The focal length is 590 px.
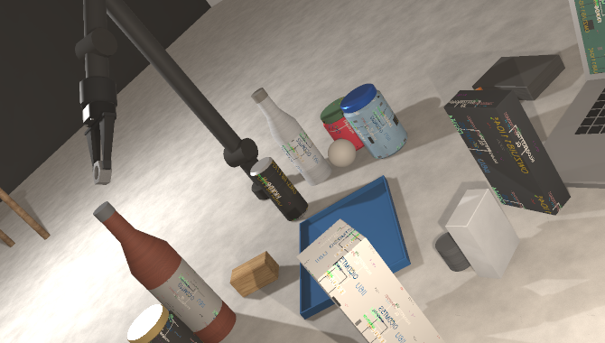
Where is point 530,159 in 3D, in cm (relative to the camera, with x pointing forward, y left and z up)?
(73.2, -28.2, 1.5)

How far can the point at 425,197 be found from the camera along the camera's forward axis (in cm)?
97.3

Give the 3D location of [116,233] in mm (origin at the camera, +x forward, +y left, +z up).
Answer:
(924, 292, -97)

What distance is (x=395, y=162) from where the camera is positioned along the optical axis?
3.692 ft

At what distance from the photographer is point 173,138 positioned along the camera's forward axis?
7.609ft

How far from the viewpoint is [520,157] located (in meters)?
0.73

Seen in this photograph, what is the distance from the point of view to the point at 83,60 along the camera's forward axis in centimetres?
108.9

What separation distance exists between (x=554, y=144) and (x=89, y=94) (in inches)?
30.29

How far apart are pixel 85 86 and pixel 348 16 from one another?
1324mm

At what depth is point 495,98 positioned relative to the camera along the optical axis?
713mm

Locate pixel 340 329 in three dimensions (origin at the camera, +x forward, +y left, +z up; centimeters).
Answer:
(84.2, -5.5, -22.6)

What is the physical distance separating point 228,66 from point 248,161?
157.9 cm

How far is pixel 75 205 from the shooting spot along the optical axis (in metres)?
2.44

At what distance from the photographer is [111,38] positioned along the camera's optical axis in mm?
1089

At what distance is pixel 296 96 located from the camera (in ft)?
5.92

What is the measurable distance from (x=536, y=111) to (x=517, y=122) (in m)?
0.29
